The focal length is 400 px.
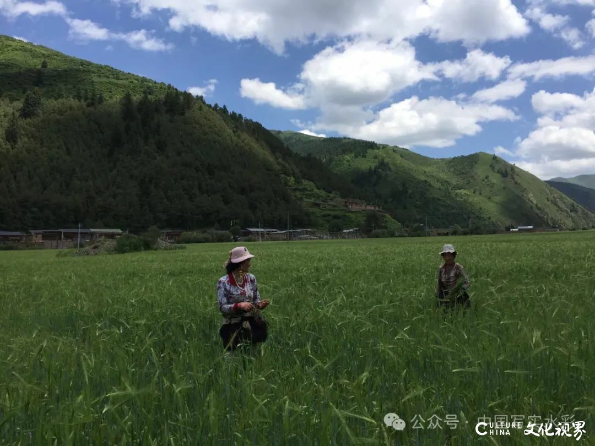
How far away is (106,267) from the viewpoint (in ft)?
74.4

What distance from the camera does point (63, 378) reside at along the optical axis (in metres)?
4.23

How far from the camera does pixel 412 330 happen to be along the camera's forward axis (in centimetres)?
611

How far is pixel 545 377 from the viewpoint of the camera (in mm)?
3959

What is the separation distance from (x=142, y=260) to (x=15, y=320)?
21.3 m

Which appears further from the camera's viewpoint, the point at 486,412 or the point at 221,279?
the point at 221,279

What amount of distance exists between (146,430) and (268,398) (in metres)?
1.03

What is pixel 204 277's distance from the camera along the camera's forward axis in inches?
648

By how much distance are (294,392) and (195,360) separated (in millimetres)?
1575

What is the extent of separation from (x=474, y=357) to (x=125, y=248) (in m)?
48.8

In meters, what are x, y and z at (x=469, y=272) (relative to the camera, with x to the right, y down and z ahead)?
(5.81, 1.68, 13.53)

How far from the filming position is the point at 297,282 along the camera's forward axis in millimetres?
13320

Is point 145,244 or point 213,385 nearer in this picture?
point 213,385

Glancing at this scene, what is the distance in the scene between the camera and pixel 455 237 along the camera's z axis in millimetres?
78125

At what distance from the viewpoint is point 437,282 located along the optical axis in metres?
7.79

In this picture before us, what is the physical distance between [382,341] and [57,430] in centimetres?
363

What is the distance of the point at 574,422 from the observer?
3.17 metres

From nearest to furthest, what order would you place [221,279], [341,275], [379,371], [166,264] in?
1. [379,371]
2. [221,279]
3. [341,275]
4. [166,264]

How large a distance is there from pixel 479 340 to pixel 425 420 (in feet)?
8.18

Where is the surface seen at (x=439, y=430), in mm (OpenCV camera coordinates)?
(1095, 1601, 3094)

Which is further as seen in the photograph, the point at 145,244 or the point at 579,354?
the point at 145,244

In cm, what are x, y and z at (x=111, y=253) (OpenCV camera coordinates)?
(-2162, 354, 4647)

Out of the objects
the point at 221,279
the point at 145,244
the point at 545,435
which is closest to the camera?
the point at 545,435
